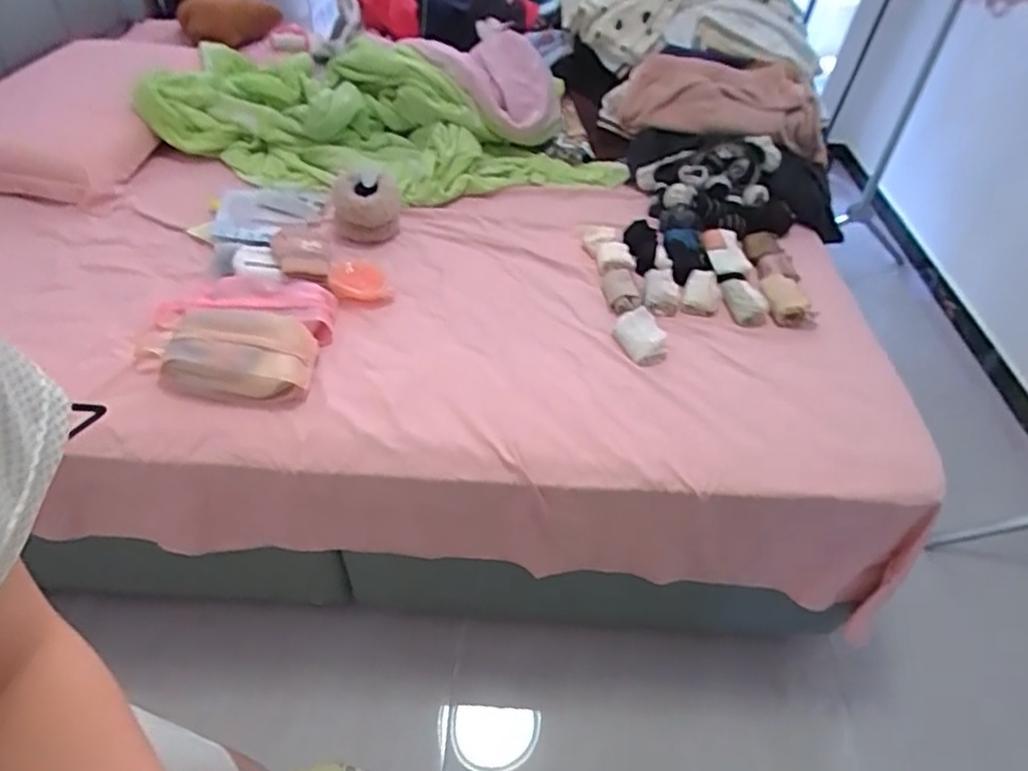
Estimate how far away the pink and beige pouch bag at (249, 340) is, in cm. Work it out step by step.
Edge pixels: (137, 338), (319, 354)
Real size ≈ 30.5 cm
Apparent size = √((319 − 137)² + (354 − 338)²) = 183 px
Focal length ≈ 630 px
Depth = focal length × real size / apparent size = 630 × 30.5 / 183 = 105.0 cm
